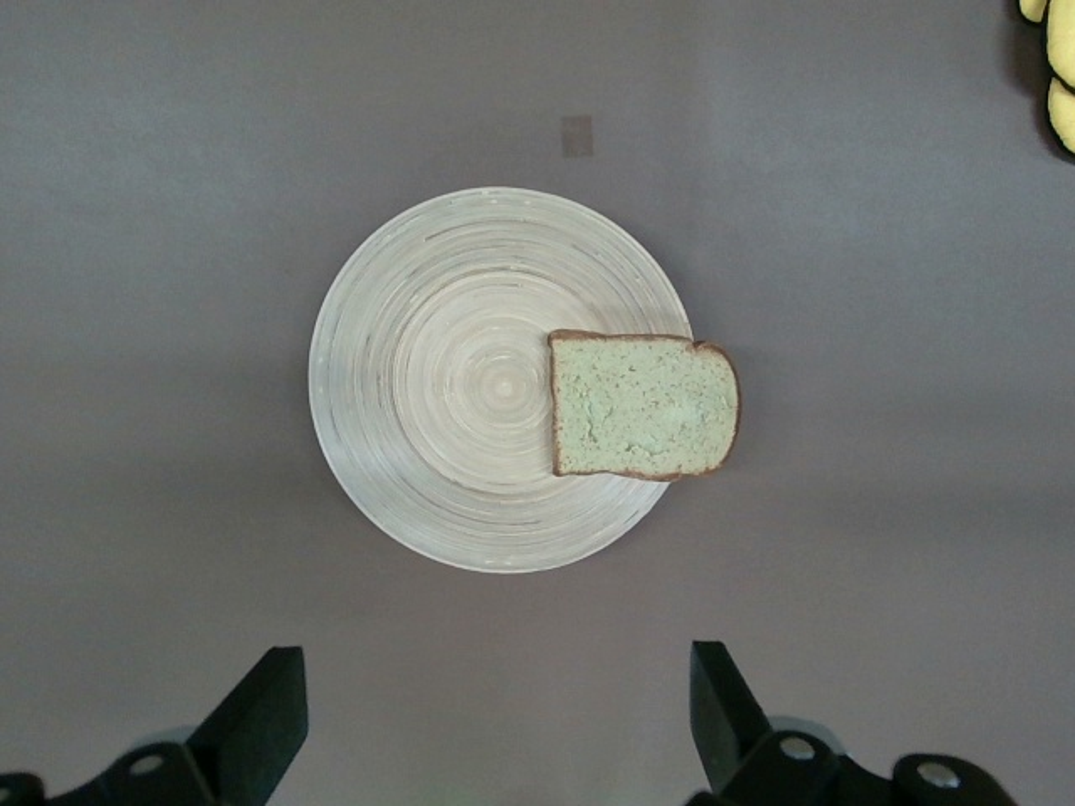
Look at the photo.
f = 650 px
Does the bread fit in 0.3 meters of space side to side?
A: Yes B: No
A
The bread is how far from the camera?
A: 1.382 meters B: 0.822 meters C: 2.323 meters D: 0.489 meters
D
